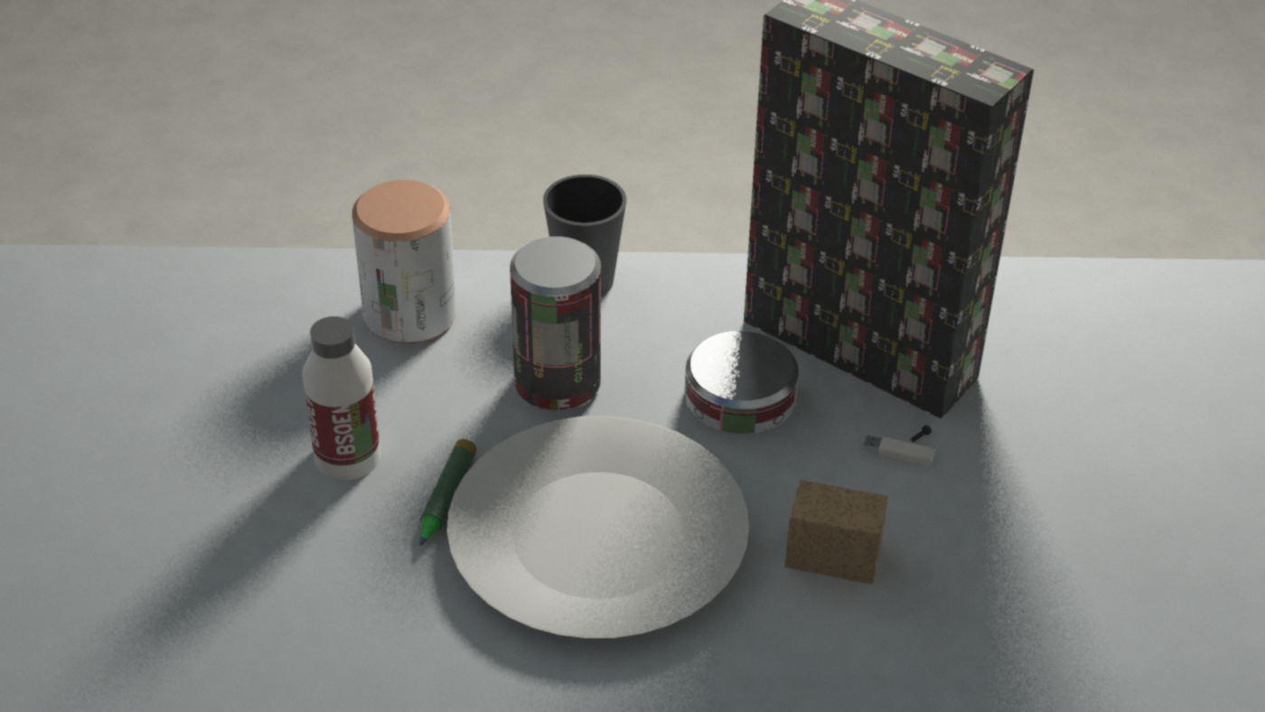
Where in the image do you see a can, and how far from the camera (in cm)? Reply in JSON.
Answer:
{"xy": [405, 260], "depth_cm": 144.4}

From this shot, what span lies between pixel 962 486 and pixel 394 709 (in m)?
0.443

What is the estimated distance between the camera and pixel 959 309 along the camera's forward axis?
137.3cm

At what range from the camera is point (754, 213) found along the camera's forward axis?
145.0cm

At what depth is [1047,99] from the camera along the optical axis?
2.862 metres

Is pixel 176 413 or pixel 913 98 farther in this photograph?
pixel 176 413

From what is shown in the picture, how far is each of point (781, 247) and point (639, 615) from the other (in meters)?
0.324

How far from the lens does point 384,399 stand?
4.781 feet

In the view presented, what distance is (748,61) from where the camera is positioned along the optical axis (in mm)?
2929

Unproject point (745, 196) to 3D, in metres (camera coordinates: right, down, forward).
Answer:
(0.158, -0.222, 2.680)

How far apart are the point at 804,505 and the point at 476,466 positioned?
0.241 metres

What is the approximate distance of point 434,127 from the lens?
109.97 inches

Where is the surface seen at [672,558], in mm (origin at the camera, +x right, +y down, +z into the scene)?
(28, 141, 1336)

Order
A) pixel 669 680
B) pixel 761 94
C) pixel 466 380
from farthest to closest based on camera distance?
pixel 466 380
pixel 761 94
pixel 669 680

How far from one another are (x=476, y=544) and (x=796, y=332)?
32.2 centimetres

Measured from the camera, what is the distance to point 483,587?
1299mm

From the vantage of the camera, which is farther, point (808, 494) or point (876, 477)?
point (876, 477)

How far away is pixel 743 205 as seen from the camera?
266.5cm
